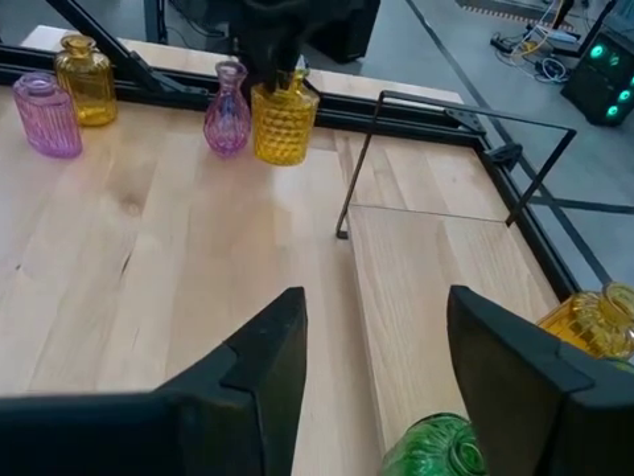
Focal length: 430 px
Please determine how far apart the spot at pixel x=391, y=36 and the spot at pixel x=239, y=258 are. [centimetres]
That's roughly 354.9 centimetres.
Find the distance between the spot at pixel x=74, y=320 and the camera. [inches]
It's 14.5 inches away.
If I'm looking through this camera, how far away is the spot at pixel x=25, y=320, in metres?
Around 0.360 metres.
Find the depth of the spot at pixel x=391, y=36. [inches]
Estimated at 137.6 inches.
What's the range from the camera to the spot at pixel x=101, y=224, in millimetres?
Somewhere near 446 millimetres.
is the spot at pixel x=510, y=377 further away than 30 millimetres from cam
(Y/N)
Y.
